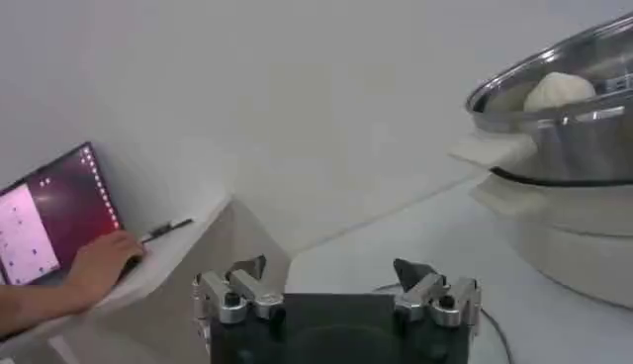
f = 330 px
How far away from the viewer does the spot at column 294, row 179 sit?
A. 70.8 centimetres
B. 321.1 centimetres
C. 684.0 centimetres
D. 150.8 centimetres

A. 70.8 centimetres

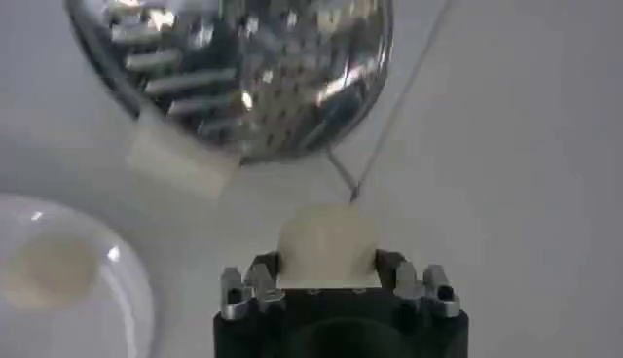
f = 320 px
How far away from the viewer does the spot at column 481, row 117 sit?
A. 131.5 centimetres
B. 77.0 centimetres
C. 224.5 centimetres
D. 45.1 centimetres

B. 77.0 centimetres

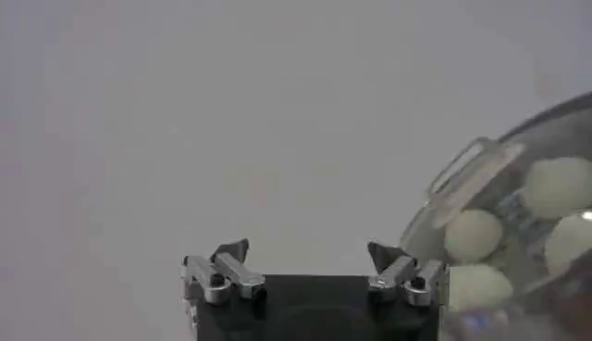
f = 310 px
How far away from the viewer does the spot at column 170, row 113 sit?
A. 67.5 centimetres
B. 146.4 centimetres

A. 67.5 centimetres

